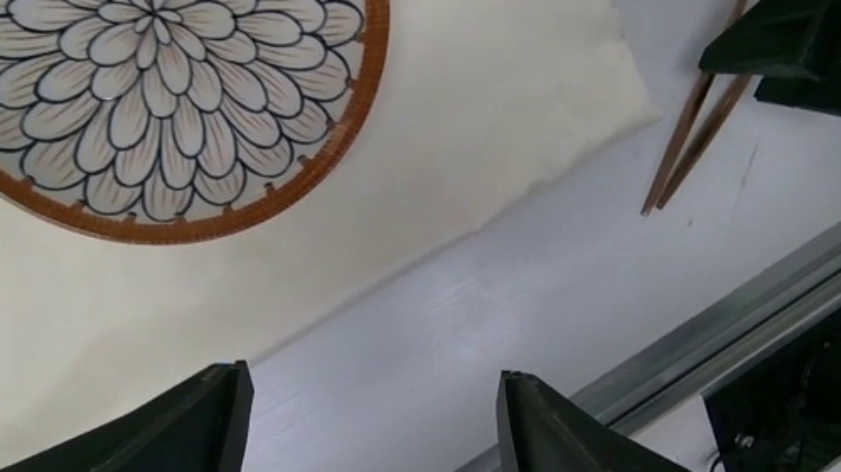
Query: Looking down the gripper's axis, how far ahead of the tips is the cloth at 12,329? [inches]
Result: 4.2 inches along the approach axis.
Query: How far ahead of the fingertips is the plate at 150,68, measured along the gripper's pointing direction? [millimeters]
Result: The plate at 150,68 is 193 millimeters ahead.
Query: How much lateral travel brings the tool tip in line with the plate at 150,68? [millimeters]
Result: I'd say 108 millimeters left.
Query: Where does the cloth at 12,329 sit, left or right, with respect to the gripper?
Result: Left.
